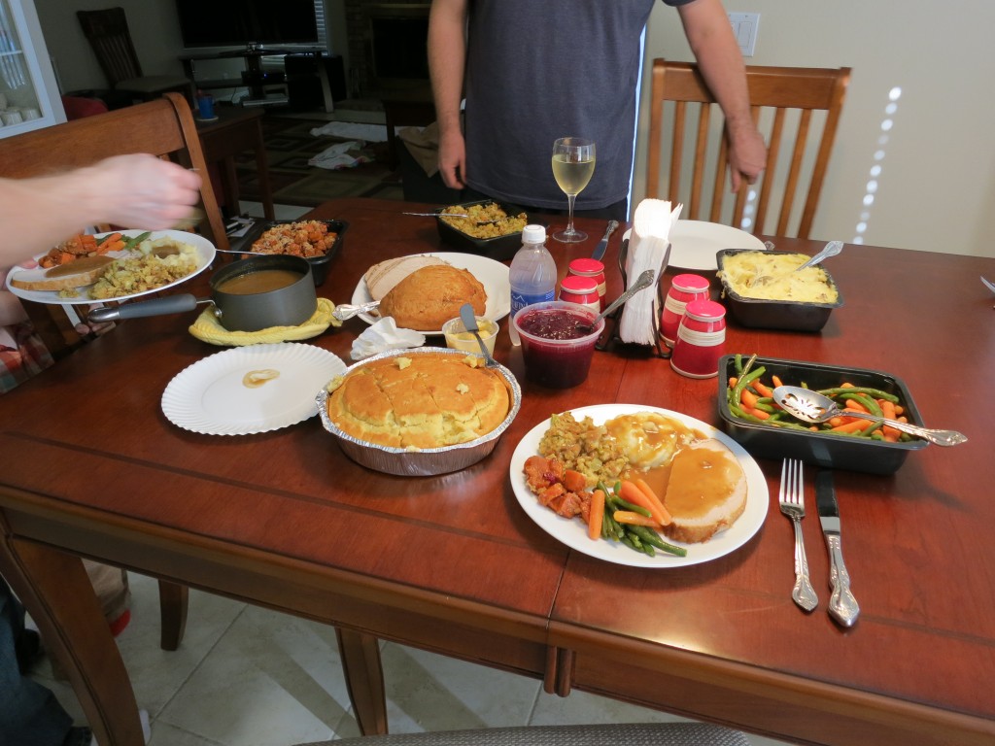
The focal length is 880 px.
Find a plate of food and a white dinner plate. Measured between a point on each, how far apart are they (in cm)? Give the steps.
Plate of food: at (657, 463), depth ≈ 95.4 cm
White dinner plate: at (619, 549), depth ≈ 84.9 cm
Gap in the image plane ≈ 9.1 cm
Depth gap = 95.4 - 84.9 = 10.5 cm
Distance = sqrt(gap in the image plane^2 + depth gap^2) = sqrt(9.1^2 + 10.5^2) = 13.9 cm
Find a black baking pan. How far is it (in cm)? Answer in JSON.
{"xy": [812, 440], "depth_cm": 93.5}
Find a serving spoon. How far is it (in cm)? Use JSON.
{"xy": [830, 408], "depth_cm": 98.0}
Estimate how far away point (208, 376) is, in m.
1.128
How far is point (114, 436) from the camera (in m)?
1.038
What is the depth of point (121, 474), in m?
0.979
